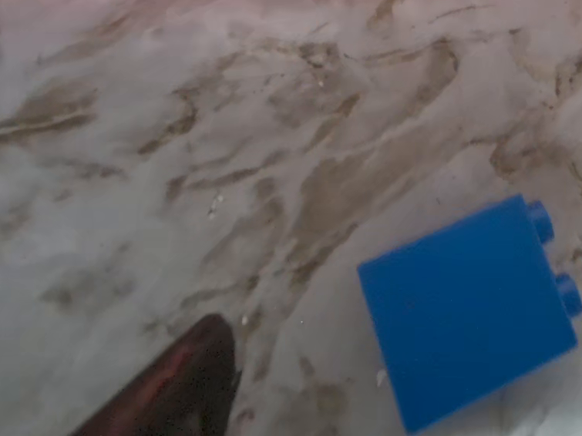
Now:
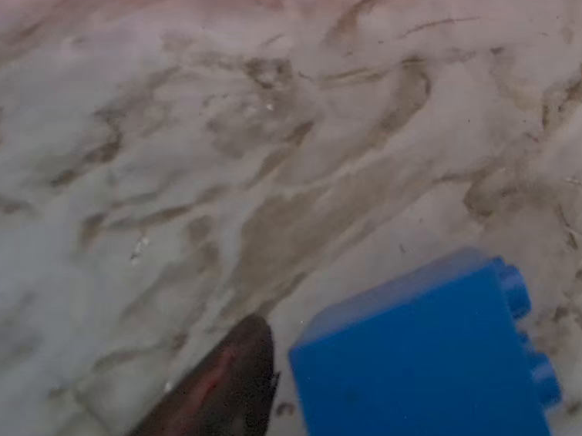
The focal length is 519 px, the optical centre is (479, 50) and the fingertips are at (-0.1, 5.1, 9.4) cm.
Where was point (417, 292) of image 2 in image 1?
[459, 222]
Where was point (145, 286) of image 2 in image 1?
[221, 236]
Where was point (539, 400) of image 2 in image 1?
[565, 308]
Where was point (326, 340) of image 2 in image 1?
[387, 259]
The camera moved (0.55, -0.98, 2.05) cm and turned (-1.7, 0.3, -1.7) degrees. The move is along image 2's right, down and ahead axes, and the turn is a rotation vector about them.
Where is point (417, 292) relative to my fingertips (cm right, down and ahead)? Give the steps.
Match in image 1: (459, 222)
Lens distortion: small
Without the rotation = (459, 222) rotated by (1.7, -0.3, 1.7) degrees = (452, 204)
Parallax in y = 204 - 292 = -88 px
Pixels from centre = 204 - 50 = 154 px
Depth = (focal length · move down - pixels from centre · move ahead) / parallax = (519 · (-0.98) - 154 · 2.05) / (-88) = (-508.62 - 315.7) / (-88) = -824.32 / (-88) = 9.4 cm
Right of the camera ≈ -1.1 cm
Down from the camera ≈ 4.1 cm
From the fingertips = (right, down, depth) - fingertips = (-1.1, 4.1, 9.4) - (-0.1, 5.1, 9.4) = (-1.0, -1.0, 0.0) cm
Is that point where the fingertips would close? yes
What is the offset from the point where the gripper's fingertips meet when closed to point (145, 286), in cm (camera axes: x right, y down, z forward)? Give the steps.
Match in image 1: (221, 236)
Lens distortion: small
Without the rotation = (221, 236) rotated by (1.7, -0.3, 1.7) degrees = (215, 212)
Parallax in y = 212 - 286 = -74 px
Pixels from centre = 212 - 50 = 162 px
Depth = (focal length · move down - pixels from centre · move ahead) / parallax = (519 · (-0.98) - 162 · 2.05) / (-74) = (-508.62 - 332.1) / (-74) = -840.72 / (-74) = 11.4 cm
Right of the camera ≈ -7.3 cm
Down from the camera ≈ 4.8 cm
From the fingertips = (right, down, depth) - fingertips = (-7.3, 4.8, 11.4) - (-0.1, 5.1, 9.4) = (-7.2, -0.3, 2.0) cm
Is that point where the fingertips would close? no
